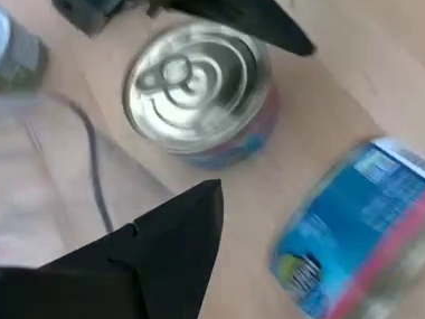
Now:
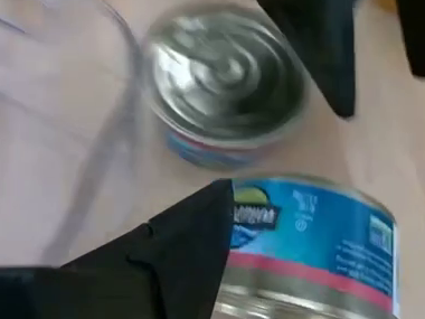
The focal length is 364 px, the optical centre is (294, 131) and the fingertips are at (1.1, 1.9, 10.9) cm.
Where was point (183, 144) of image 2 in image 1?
[202, 160]
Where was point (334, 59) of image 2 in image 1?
[256, 15]
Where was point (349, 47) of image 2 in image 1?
out of view
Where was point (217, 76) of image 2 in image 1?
[191, 90]
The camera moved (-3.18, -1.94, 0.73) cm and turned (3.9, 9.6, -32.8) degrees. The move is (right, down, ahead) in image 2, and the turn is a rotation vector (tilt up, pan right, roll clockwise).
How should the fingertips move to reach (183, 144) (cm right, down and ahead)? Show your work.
Match in image 1: (202, 160)
Lens distortion: small
With the camera's turn undone = (202, 160) rotated by (-3.9, -9.6, 32.8) degrees = (128, 110)
Disparity in x = 128 - 183 = -55 px
Pixels from centre = 128 - 294 = -166 px
Depth = (focal length × move right - pixels from centre × move ahead) / disparity = (364 × (-3.18) - (-166) × 0.73) / (-55) = (-1157.52 - (-121.18)) / (-55) = -1036.34 / (-55) = 18.8 cm
Right of the camera = (x - centre x) × depth / focal length = (183 - 294) × 18.8 / 364 = -5.7 cm
Down from the camera = (y - centre y) × depth / focal length = (144 - 131) × 18.8 / 364 = 0.7 cm
Offset = (right, down, depth) - fingertips = (-5.7, 0.7, 18.8) - (1.1, 1.9, 10.9) = (-6.8, -1.2, 7.9) cm
If I closed now, would that point be between the fingertips? no
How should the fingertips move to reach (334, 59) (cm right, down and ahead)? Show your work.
Match in image 1: (256, 15)
Lens distortion: small
With the camera's turn undone = (256, 15) rotated by (-3.9, -9.6, 32.8) degrees = (260, 20)
Disparity in x = 260 - 334 = -74 px
Pixels from centre = 260 - 294 = -34 px
Depth = (focal length × move right - pixels from centre × move ahead) / disparity = (364 × (-3.18) - (-34) × 0.73) / (-74) = (-1157.52 - (-24.82)) / (-74) = -1132.7 / (-74) = 15.3 cm
Right of the camera = (x - centre x) × depth / focal length = (334 - 294) × 15.3 / 364 = 1.7 cm
Down from the camera = (y - centre y) × depth / focal length = (59 - 131) × 15.3 / 364 = -3.0 cm
Offset = (right, down, depth) - fingertips = (1.7, -3.0, 15.3) - (1.1, 1.9, 10.9) = (0.6, -4.9, 4.4) cm
If I closed now, would that point be between the fingertips? no
